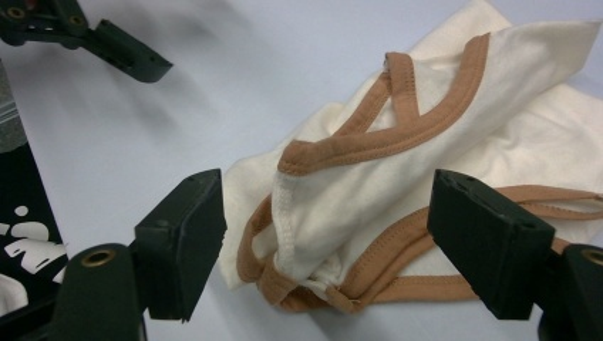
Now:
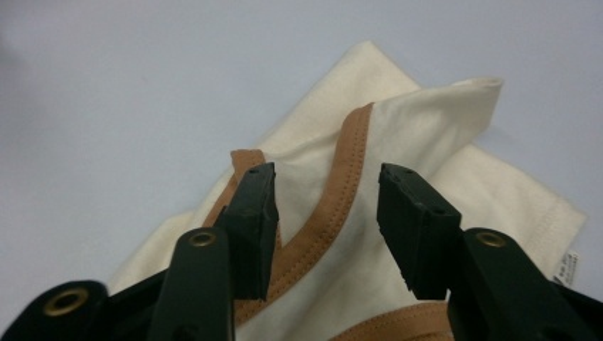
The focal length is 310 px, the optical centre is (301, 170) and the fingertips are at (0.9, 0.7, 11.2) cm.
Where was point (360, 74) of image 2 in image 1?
[474, 19]
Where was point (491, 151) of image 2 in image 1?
[583, 89]
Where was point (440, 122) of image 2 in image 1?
[544, 52]
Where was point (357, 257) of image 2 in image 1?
[468, 148]
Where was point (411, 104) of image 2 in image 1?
[524, 31]
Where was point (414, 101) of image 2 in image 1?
[526, 29]
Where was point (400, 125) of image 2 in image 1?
[513, 46]
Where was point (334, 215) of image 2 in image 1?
[463, 98]
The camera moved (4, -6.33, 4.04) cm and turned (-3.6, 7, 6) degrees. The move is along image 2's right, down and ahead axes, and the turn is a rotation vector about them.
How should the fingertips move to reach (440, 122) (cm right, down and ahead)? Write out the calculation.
Same point in image 1: (544, 52)
Lens distortion: small
With the camera's turn undone = (544, 52) rotated by (3.6, -7, -6) degrees = (480, 18)
Parallax in y = 18 - 122 = -104 px
Pixels from centre = 18 - 170 = -152 px
Depth = (focal length * move down - pixels from centre * move ahead) / parallax = (310 * (-6.33) - (-152) * 4.04) / (-104) = (-1962.3 - (-614.08)) / (-104) = -1348.22 / (-104) = 13.0 cm
Right of the camera = (x - centre x) * depth / focal length = (440 - 301) * 13.0 / 310 = 5.8 cm
Down from the camera = (y - centre y) * depth / focal length = (122 - 170) * 13.0 / 310 = -2.0 cm
Offset = (right, down, depth) - fingertips = (5.8, -2.0, 13.0) - (0.9, 0.7, 11.2) = (4.9, -2.7, 1.8) cm
Between the fingers? no
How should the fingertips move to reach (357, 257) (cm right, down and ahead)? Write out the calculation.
Same point in image 1: (468, 148)
Lens distortion: small
With the camera's turn undone = (468, 148) rotated by (3.6, -7, -6) degrees = (419, 115)
Parallax in y = 115 - 257 = -142 px
Pixels from centre = 115 - 170 = -55 px
Depth = (focal length * move down - pixels from centre * move ahead) / parallax = (310 * (-6.33) - (-55) * 4.04) / (-142) = (-1962.3 - (-222.2)) / (-142) = -1740.1 / (-142) = 12.3 cm
Right of the camera = (x - centre x) * depth / focal length = (357 - 301) * 12.3 / 310 = 2.2 cm
Down from the camera = (y - centre y) * depth / focal length = (257 - 170) * 12.3 / 310 = 3.5 cm
Offset = (right, down, depth) - fingertips = (2.2, 3.5, 12.3) - (0.9, 0.7, 11.2) = (1.3, 2.8, 1.1) cm
Between the fingers? no
